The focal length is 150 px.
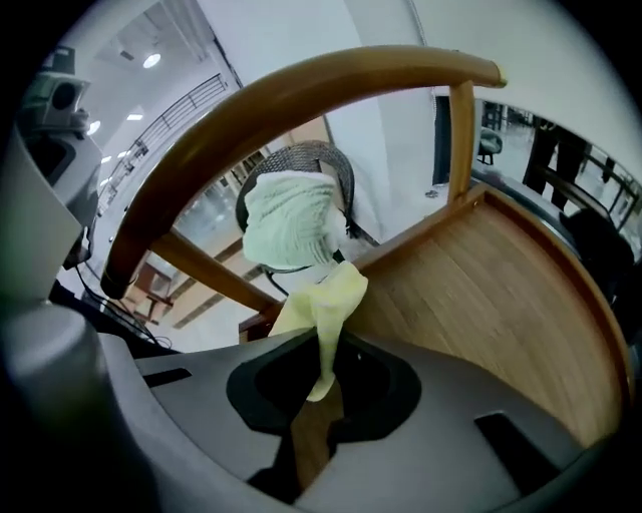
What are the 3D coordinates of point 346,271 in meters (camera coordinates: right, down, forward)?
(0.015, 0.013, 0.124)

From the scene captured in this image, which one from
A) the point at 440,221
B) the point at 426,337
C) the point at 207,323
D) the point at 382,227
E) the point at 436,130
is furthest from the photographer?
the point at 207,323

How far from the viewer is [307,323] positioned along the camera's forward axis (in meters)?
0.118

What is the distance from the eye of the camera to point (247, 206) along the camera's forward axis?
55.9 cm

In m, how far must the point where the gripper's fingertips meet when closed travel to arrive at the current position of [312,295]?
0.025

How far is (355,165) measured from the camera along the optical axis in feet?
1.889

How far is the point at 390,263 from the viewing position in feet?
0.393

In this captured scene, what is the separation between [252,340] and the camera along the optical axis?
4.72 inches

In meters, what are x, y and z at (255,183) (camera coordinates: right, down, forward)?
(-0.339, -0.334, 0.634)

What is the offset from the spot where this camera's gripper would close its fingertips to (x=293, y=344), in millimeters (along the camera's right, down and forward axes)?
(-12, -3, -30)

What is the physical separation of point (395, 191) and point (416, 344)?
1.700 feet

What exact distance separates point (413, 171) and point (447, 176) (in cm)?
19.4

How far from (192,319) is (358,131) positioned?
1979 mm

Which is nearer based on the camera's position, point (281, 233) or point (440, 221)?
point (440, 221)

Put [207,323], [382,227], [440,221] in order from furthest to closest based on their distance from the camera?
[207,323], [382,227], [440,221]

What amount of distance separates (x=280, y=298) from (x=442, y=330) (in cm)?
103.2

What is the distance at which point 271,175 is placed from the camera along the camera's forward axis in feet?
2.040

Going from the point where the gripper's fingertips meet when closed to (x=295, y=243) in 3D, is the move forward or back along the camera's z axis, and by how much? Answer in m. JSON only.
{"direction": "forward", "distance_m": 0.329}

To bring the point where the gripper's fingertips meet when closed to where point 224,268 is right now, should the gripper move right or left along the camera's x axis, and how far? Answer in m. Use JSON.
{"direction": "left", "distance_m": 0.070}

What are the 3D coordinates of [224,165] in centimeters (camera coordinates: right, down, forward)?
(-4.2, -3.6, 4.9)

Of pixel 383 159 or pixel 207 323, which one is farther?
pixel 207 323

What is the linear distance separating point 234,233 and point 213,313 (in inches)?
29.72

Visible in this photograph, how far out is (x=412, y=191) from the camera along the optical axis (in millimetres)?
514

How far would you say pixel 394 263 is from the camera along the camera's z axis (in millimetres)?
120

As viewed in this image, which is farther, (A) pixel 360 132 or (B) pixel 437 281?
(A) pixel 360 132

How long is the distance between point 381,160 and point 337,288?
1.523 ft

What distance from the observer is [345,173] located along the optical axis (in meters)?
0.510
